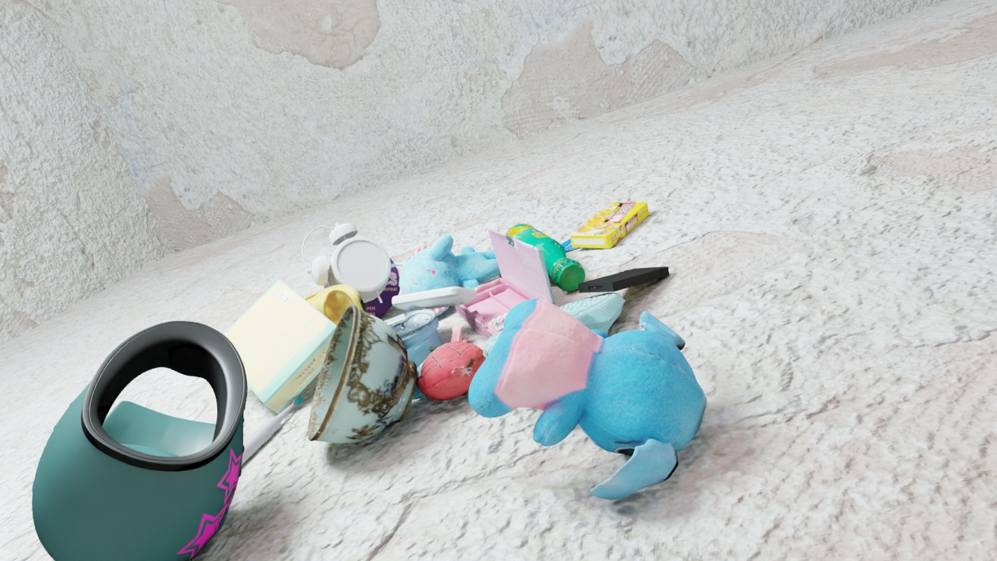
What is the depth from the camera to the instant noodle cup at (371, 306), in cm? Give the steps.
Opposite edges: (327, 285), (399, 285)
Real size parallel to the image plane ≈ 12.8 cm
Size in pixels = 399 - 327 = 72 px
Focal length ≈ 710 px
Distance from the camera = focal length * real size / size in pixels = 710 * 12.8 / 72 = 126.2 cm
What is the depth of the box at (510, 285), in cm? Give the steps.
Opposite edges: (526, 243), (484, 340)
Real size parallel to the image plane ≈ 14.8 cm
Size in pixels = sqrt((526 - 484)^2 + (340 - 243)^2) = 106 px
Distance from the camera = focal length * real size / size in pixels = 710 * 14.8 / 106 = 99.1 cm
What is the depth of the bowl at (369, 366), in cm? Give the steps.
Opposite edges: (365, 311), (328, 443)
Real size parallel to the image plane ≈ 15.7 cm
Size in pixels = sqrt((365 - 328)^2 + (443 - 311)^2) = 137 px
Distance from the camera = focal length * real size / size in pixels = 710 * 15.7 / 137 = 81.4 cm
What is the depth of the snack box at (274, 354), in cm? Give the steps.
Opposite edges: (324, 315), (249, 389)
Real size parallel to the image plane ≈ 15.5 cm
Size in pixels = sqrt((324 - 249)^2 + (389 - 315)^2) = 105 px
Distance from the camera = focal length * real size / size in pixels = 710 * 15.5 / 105 = 104.8 cm
